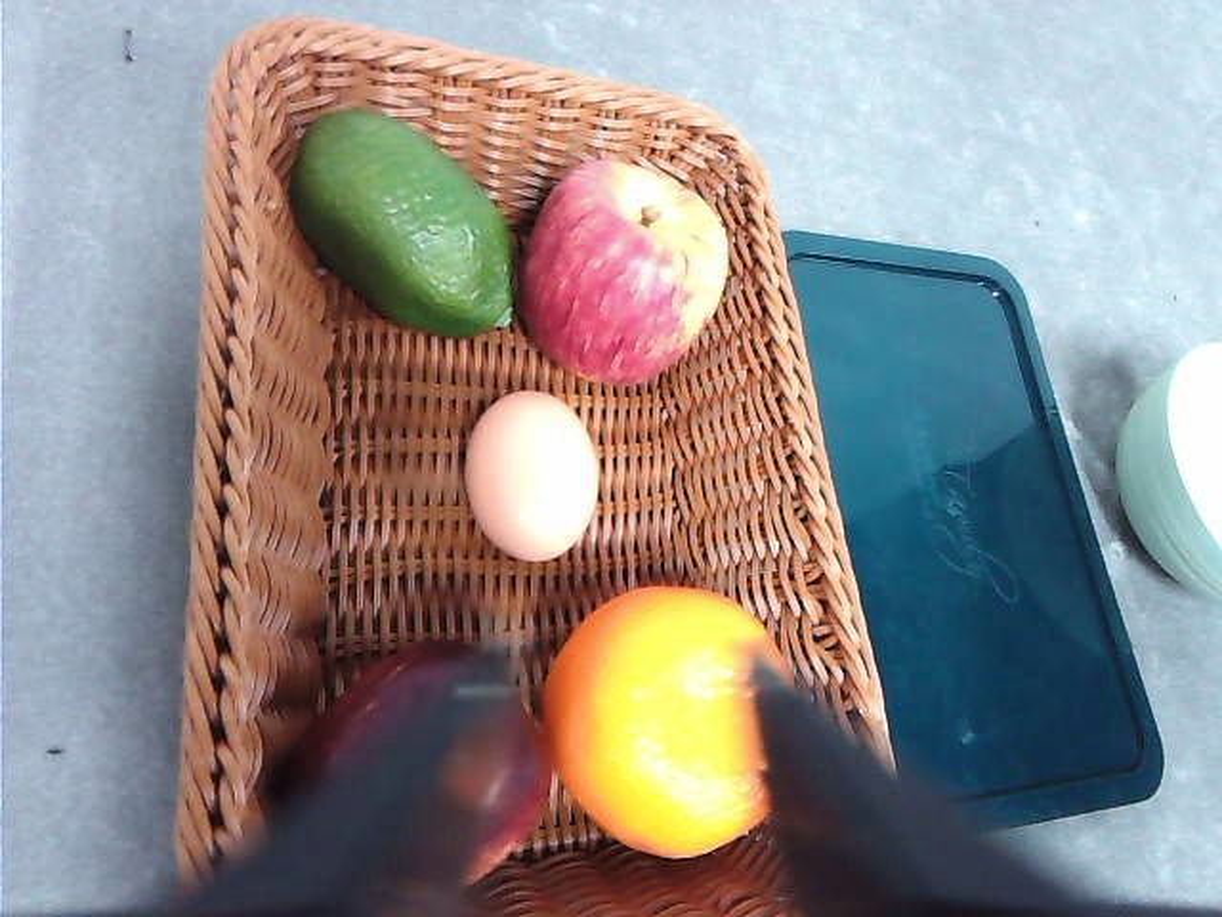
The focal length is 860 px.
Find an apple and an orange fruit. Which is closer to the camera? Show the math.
Apple: pixel (625, 266), depth ≈ 28.1 cm
Orange fruit: pixel (652, 726), depth ≈ 24.0 cm
Compare the depths: 24.0 < 28.1
Closer to the camera: orange fruit
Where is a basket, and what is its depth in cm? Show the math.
Location: (340, 549)
Opposite edges: (194, 456), (802, 351)
Apparent size = √((802 - 194)² + (456 - 351)²) = 617 px
True size ≈ 20.2 cm
Depth = focal length · true size / apparent size = 860 · 20.2 / 617 = 28.2 cm
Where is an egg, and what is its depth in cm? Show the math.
Location: (531, 463)
Opposite edges: (531, 392), (531, 560)
Apparent size = 560 - 392 = 168 px
True size ≈ 5.6 cm
Depth = focal length · true size / apparent size = 860 · 5.6 / 168 = 28.7 cm
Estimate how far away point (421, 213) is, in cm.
27.7
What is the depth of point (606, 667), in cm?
24.7
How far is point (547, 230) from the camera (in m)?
0.29
